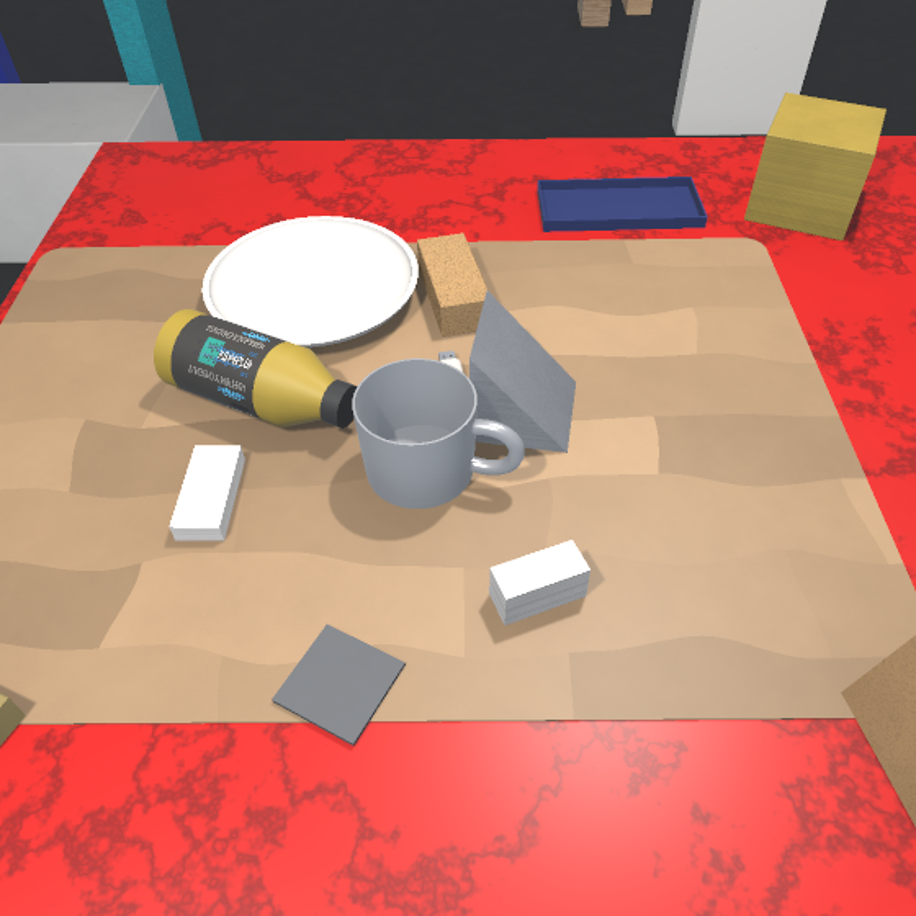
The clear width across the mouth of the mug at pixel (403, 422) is 73mm.
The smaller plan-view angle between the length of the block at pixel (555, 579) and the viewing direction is 70°.
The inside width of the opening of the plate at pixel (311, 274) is 162mm.
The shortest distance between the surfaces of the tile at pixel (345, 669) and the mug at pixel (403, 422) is 94mm.
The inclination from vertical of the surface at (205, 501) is 90°.
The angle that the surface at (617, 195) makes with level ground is 2°.
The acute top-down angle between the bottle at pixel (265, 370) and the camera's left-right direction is 27°.
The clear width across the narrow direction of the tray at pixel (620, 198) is 67mm.
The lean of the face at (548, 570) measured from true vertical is 90°.
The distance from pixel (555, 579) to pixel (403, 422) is 169mm.
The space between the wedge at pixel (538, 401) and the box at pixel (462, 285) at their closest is 47mm.
